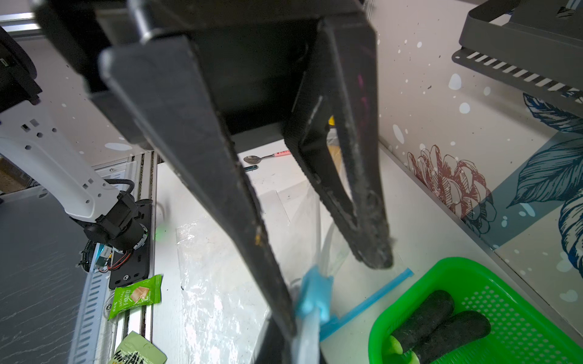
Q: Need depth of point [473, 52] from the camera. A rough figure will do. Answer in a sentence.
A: Looking through the camera, point [473, 52] is about 32 cm away.
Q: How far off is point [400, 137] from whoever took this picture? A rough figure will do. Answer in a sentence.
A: The camera sees point [400, 137] at a depth of 66 cm.
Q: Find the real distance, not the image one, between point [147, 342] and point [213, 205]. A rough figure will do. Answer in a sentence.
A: The actual distance between point [147, 342] and point [213, 205] is close to 48 cm.
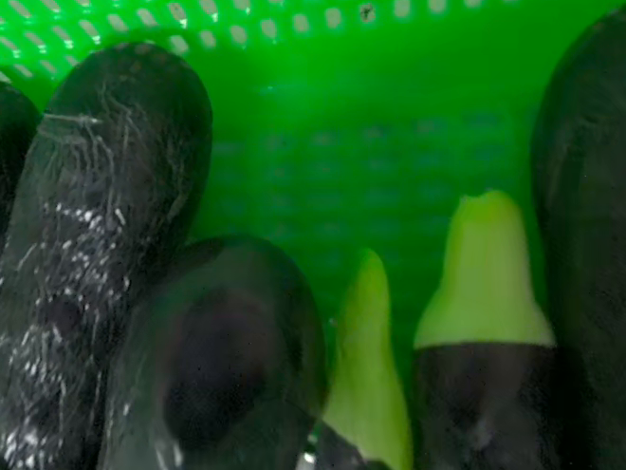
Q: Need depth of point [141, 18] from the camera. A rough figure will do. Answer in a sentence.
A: Looking through the camera, point [141, 18] is about 13 cm away.
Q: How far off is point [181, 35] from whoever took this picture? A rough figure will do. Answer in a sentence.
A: The camera sees point [181, 35] at a depth of 13 cm.
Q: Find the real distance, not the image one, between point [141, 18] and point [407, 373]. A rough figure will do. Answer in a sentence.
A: The actual distance between point [141, 18] and point [407, 373] is close to 9 cm.
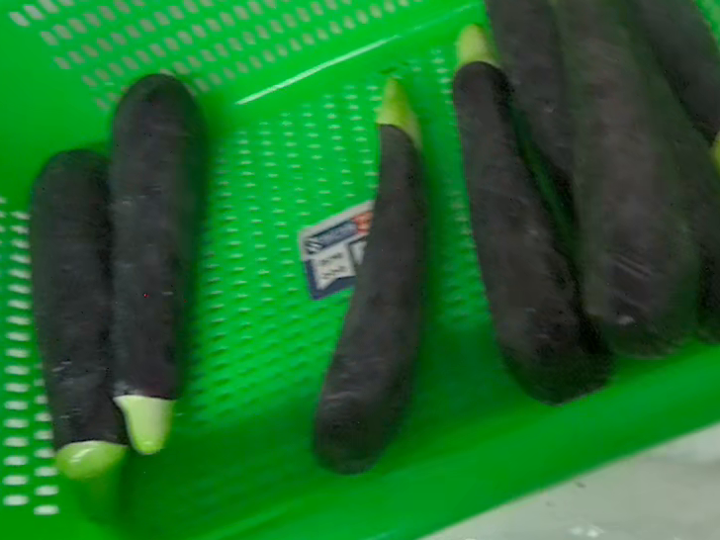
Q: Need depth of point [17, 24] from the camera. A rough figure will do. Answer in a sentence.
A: Looking through the camera, point [17, 24] is about 32 cm away.
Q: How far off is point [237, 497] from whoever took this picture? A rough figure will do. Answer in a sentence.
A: The camera sees point [237, 497] at a depth of 28 cm.
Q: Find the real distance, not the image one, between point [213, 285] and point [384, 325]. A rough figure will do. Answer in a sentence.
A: The actual distance between point [213, 285] and point [384, 325] is close to 11 cm.
